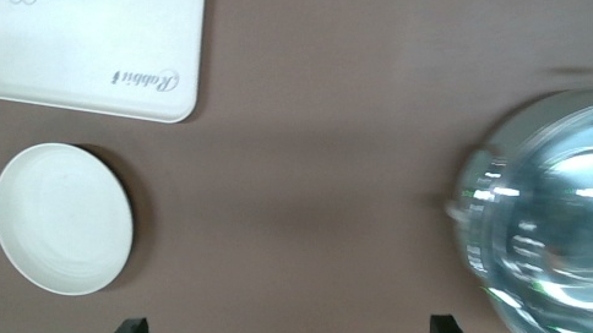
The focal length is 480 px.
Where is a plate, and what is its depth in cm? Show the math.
Location: (64, 220)
Opposite edges: (63, 145), (63, 294)
Apparent size = 294 - 145 = 149 px
Actual size ≈ 19.9 cm
Distance from the camera = focal length × actual size / apparent size = 480 × 19.9 / 149 = 64.1 cm
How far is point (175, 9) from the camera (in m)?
0.550
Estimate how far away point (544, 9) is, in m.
0.478
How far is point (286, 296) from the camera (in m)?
0.579
